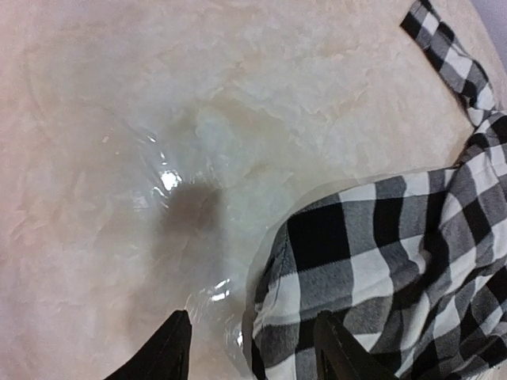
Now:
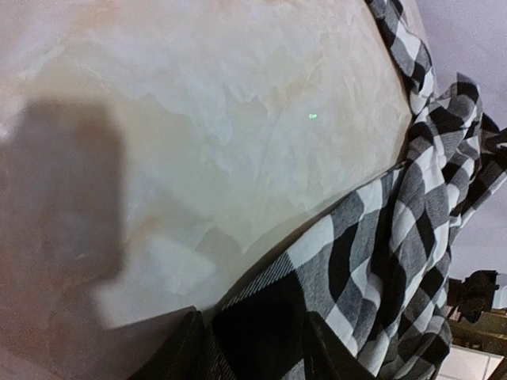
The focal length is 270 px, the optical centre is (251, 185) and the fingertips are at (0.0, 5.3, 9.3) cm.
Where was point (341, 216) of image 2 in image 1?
[383, 185]
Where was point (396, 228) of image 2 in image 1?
[444, 212]
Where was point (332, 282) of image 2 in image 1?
[377, 233]
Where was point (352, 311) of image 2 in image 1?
[393, 259]
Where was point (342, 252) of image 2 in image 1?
[390, 218]
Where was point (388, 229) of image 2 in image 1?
[439, 214]
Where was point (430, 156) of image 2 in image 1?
[483, 161]
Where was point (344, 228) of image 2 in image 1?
[388, 196]
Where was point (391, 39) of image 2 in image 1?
[439, 64]
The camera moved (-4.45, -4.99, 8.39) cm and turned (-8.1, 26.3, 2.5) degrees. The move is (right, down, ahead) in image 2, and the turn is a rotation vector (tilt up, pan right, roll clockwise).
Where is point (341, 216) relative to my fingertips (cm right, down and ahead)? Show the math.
Match in image 1: (383, 185)
Lens distortion: too large to triangulate
Estimated depth ~ 14.8 cm
Right of the camera ~ 5.1 cm
Down from the camera ~ 1.8 cm
Offset = (right, down, depth) - fingertips = (5.1, 1.8, 14.8) - (0.0, 5.3, 9.3) = (5.1, -3.5, 5.5) cm
If I closed now, would that point be between the fingertips? no
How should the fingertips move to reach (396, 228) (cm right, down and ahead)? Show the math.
Match in image 1: (444, 212)
Lens distortion: too large to triangulate
Estimated depth ~ 19.0 cm
Right of the camera ~ 11.4 cm
Down from the camera ~ 3.4 cm
Offset = (right, down, depth) - fingertips = (11.4, 3.4, 19.0) - (0.0, 5.3, 9.3) = (11.4, -1.9, 9.7) cm
If I closed now, would that point be between the fingertips? no
